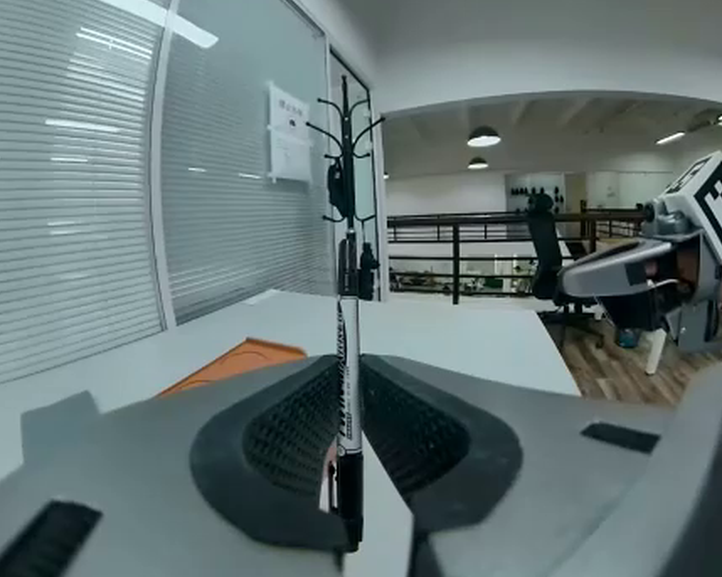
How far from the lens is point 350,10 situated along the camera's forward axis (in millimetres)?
1461

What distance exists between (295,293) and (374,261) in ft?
1.371

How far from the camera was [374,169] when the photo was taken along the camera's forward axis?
234.7 centimetres

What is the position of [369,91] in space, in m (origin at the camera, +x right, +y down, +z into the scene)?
(0.106, -1.932, 2.053)

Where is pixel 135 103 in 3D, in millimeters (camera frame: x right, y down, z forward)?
(-651, -496, 449)

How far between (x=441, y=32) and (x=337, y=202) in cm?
235.7

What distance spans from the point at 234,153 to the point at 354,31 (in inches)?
77.41

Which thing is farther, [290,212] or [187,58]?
[290,212]

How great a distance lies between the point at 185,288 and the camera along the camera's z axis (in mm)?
753

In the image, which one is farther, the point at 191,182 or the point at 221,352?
the point at 191,182

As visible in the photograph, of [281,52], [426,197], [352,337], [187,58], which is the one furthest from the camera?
[426,197]

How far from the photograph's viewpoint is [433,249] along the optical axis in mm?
3272

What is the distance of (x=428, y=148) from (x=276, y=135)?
3286mm

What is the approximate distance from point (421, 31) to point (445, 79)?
65.0 centimetres

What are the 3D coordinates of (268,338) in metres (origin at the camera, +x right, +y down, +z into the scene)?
(-0.243, 0.139, 0.664)

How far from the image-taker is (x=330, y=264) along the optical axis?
1606 mm

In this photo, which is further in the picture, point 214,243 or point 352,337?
point 214,243

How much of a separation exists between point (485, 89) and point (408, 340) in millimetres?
2465

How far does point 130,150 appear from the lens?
487 mm

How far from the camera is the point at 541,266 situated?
173.9 centimetres

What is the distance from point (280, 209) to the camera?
1.125 m

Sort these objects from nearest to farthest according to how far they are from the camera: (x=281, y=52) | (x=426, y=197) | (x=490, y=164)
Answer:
(x=281, y=52) → (x=490, y=164) → (x=426, y=197)

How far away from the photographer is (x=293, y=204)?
3.969 feet
